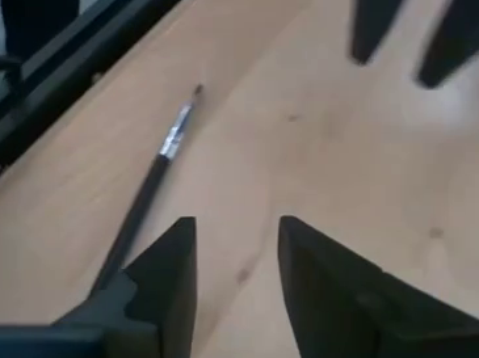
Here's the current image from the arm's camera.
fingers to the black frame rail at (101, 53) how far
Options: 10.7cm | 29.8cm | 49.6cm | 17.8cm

10.7cm

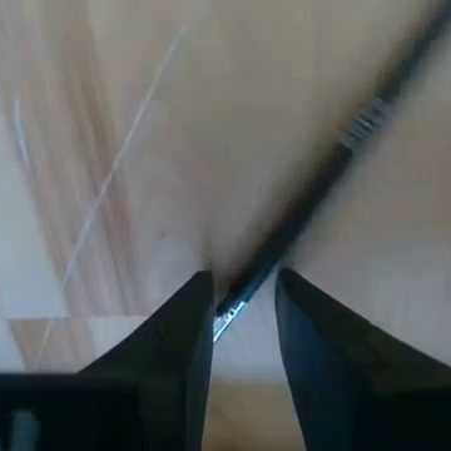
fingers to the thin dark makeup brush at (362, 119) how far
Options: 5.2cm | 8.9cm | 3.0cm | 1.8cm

5.2cm

